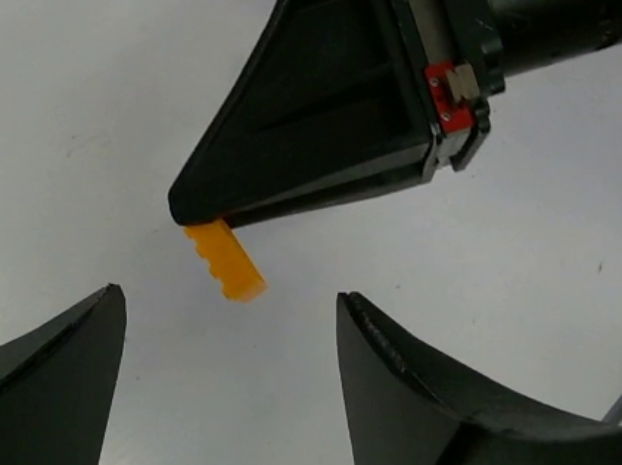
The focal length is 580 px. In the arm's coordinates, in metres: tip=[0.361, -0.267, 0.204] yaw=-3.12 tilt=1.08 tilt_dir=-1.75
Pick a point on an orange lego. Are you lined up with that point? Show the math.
Orange lego: at (226, 261)
Going straight down, the gripper lands at: (125, 312)
Offset right in the picture ≈ 0.010 m
Offset up in the picture ≈ 0.014 m
Picture right, in the arm's axes = (cos(yaw), sin(yaw)) = (cos(-3.12), sin(-3.12)) = (-1.000, -0.022)
Picture up, in the arm's axes = (-sin(yaw), cos(yaw)) = (0.022, -1.000)
Move = offset right × picture right + offset up × picture up = 0.010 × (-1.000, -0.022) + 0.014 × (0.022, -1.000) = (-0.010, -0.014) m
Target = tip + move = (0.361, -0.267) + (-0.010, -0.014) = (0.351, -0.281) m
Distance to move = √((-0.010)² + (-0.014)²) = 0.017 m
Lined up (within 0.02 m)? 0.017 < 0.02, so yes
